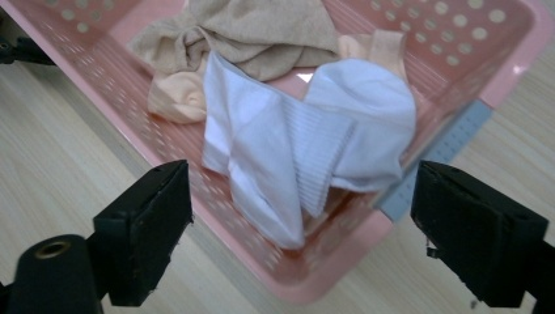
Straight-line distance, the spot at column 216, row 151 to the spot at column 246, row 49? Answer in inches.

Just about 3.4 in.

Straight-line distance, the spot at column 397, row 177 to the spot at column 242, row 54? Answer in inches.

Just about 6.0 in.

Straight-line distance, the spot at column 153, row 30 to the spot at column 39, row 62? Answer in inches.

Just about 4.0 in.

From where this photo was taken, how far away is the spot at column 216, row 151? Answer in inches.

8.4 in from the camera.

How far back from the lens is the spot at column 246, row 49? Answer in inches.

About 9.0 in.

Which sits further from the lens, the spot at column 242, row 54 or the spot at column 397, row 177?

That would be the spot at column 242, row 54.

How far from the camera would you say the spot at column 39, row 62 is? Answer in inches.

9.5 in.

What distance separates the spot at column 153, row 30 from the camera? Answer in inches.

9.2 in.

